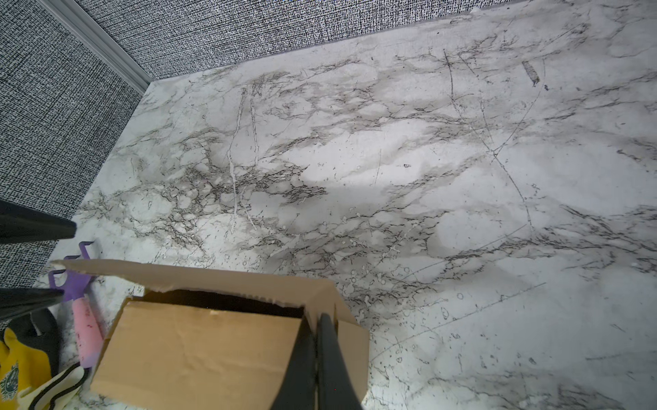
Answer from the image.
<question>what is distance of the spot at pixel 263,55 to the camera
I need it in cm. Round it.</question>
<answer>That's 56 centimeters.</answer>
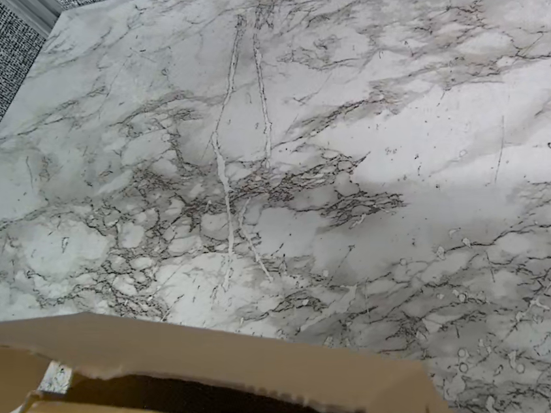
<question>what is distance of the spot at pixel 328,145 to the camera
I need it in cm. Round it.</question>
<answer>That's 37 centimeters.</answer>
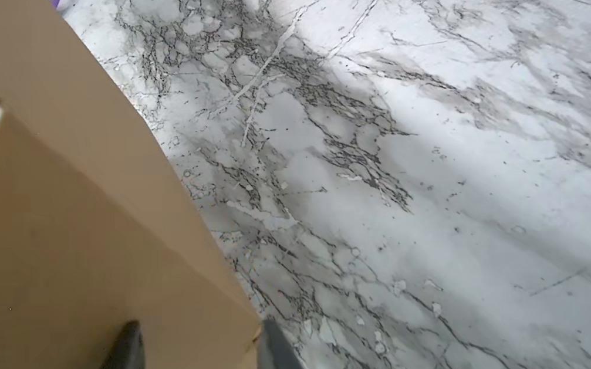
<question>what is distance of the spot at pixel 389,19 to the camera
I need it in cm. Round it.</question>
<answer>That's 37 centimeters.</answer>
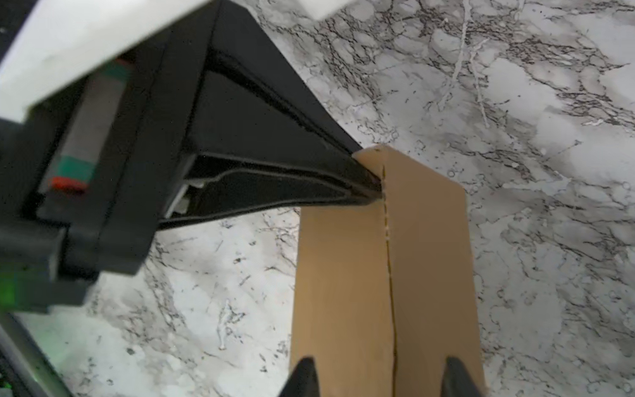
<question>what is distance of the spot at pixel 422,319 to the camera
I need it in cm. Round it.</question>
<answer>That's 14 centimeters.</answer>
